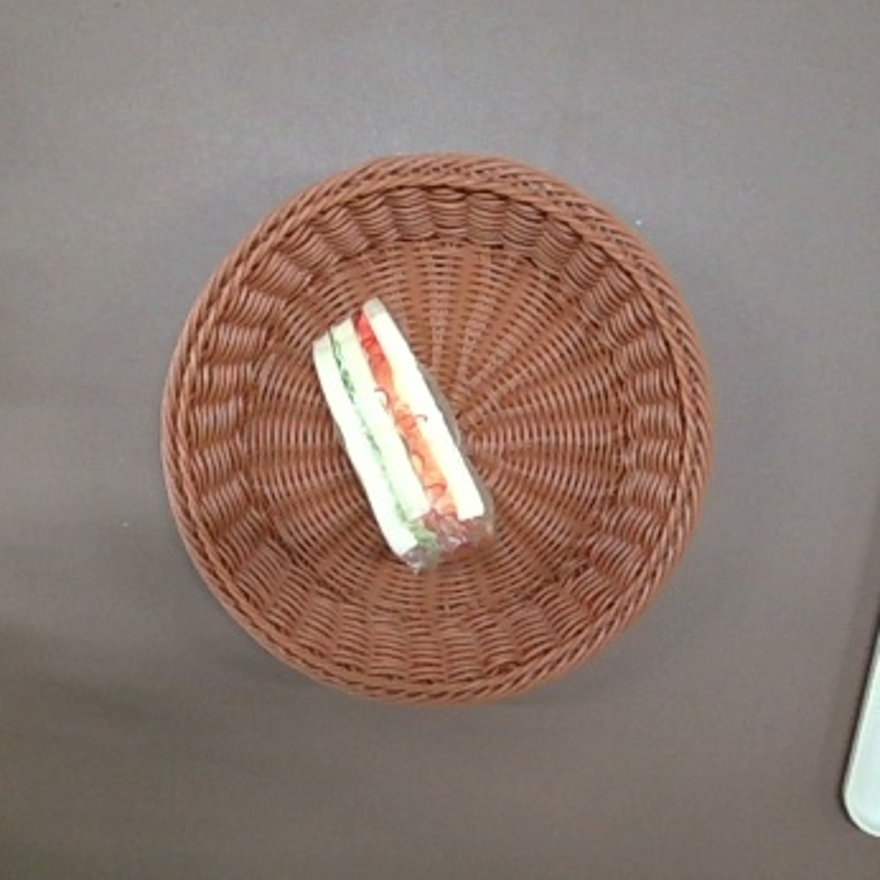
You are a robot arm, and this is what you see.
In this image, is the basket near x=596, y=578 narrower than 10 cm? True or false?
False.

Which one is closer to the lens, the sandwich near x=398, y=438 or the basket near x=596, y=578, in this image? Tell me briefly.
Looks like the sandwich.

